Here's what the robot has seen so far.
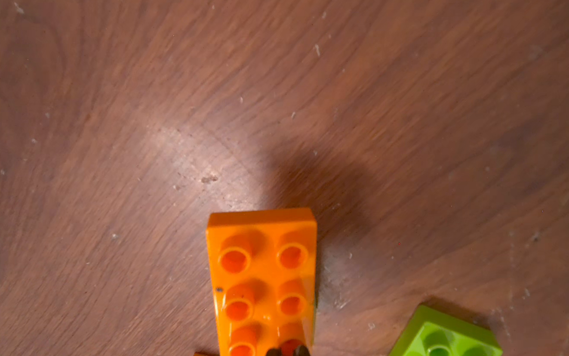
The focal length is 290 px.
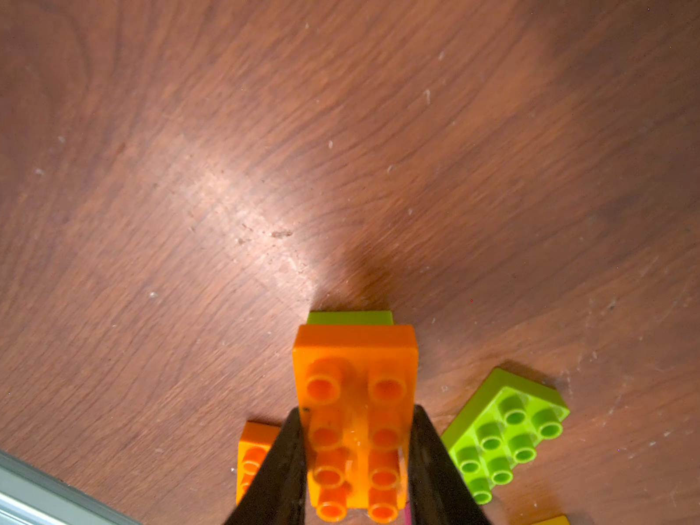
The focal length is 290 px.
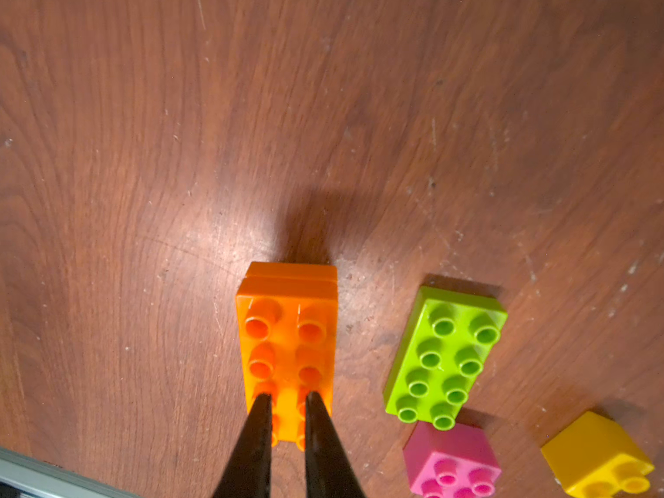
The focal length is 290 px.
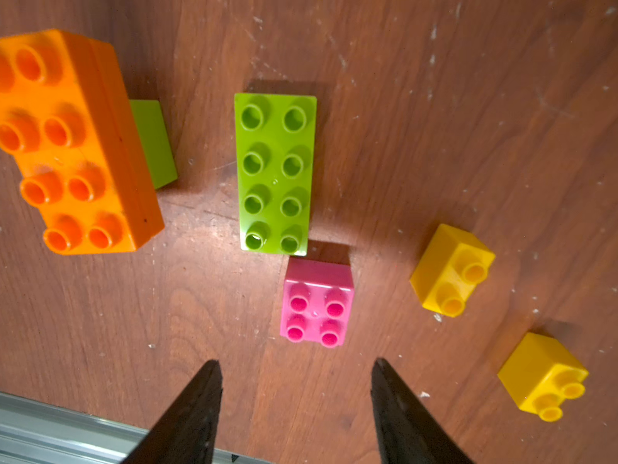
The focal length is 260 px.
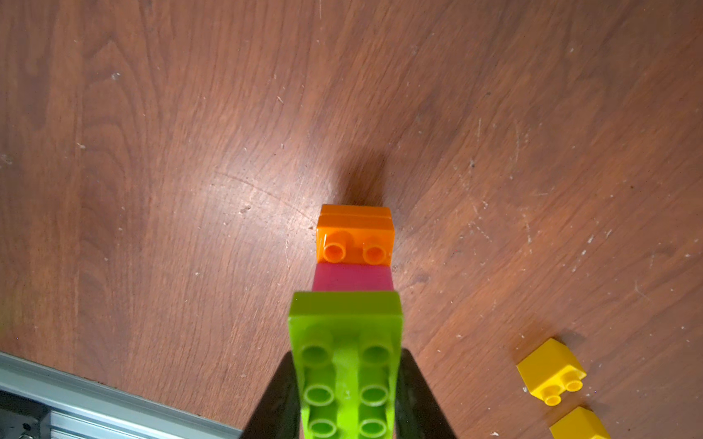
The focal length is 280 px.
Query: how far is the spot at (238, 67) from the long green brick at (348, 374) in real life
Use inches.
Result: Approximately 4.9 inches.
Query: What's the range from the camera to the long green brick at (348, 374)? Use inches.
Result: Approximately 3.3 inches.
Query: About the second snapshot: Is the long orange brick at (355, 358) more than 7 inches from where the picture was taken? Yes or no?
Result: No.
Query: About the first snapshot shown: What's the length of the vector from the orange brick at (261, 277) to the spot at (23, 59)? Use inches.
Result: Approximately 4.7 inches.
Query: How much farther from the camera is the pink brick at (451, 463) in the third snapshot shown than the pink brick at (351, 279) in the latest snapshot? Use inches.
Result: 1.5 inches.
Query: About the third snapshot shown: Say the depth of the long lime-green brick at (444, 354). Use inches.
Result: Approximately 5.2 inches.
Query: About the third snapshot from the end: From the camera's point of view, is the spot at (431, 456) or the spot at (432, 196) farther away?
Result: The spot at (431, 456).
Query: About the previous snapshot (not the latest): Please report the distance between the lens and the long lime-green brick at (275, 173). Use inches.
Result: Approximately 4.1 inches.
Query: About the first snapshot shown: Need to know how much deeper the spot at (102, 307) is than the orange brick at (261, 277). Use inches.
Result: Approximately 2.4 inches.
